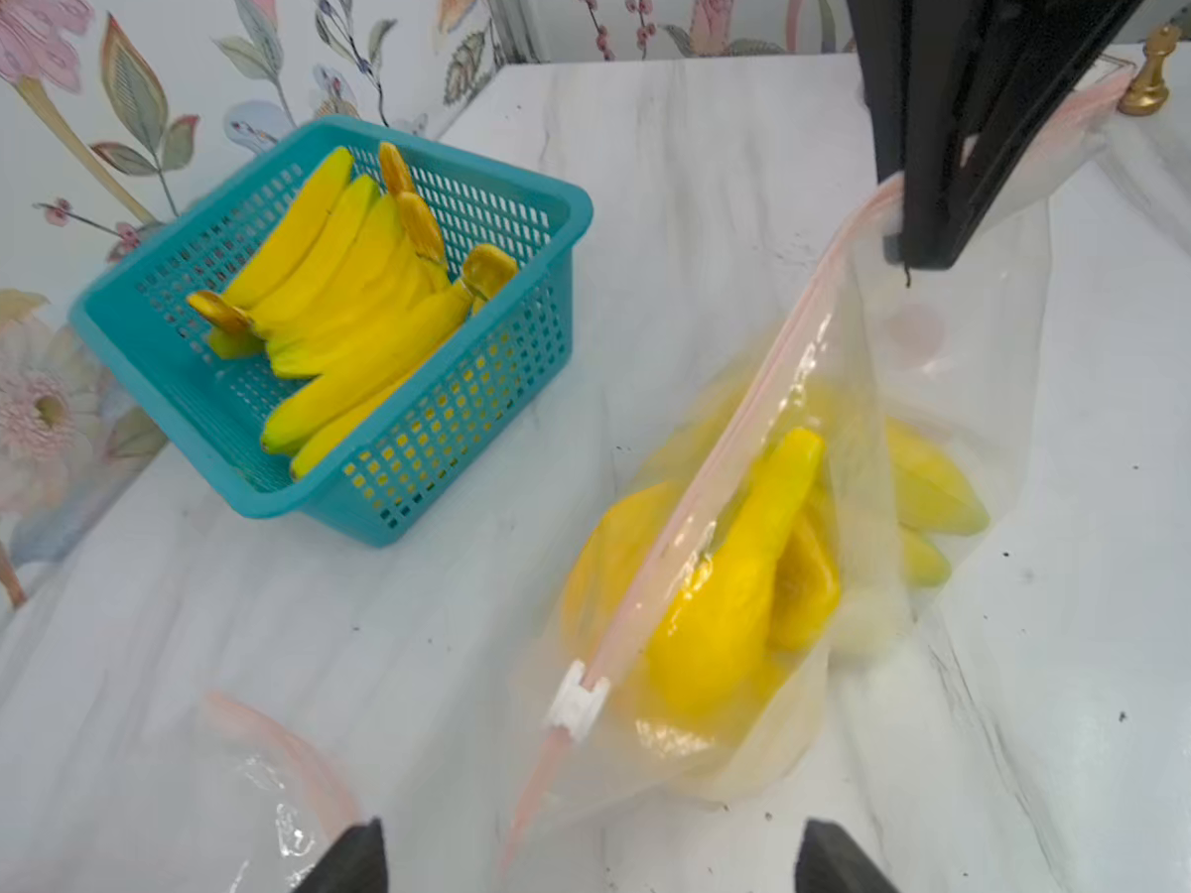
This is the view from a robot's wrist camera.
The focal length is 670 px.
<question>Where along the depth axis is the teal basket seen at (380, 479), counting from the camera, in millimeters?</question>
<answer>about 377 millimeters</answer>
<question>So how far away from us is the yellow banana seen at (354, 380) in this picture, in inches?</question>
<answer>about 16.5 inches</answer>
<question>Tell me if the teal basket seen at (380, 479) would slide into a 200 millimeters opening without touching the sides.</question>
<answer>no</answer>
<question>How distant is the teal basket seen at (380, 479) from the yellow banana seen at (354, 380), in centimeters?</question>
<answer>about 7.8 centimeters</answer>
